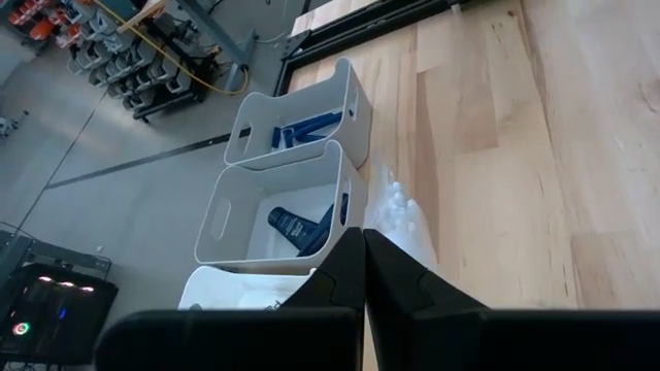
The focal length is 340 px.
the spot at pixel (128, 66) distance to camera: 2489 millimetres
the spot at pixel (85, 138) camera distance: 3869 millimetres
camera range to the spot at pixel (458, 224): 337 millimetres
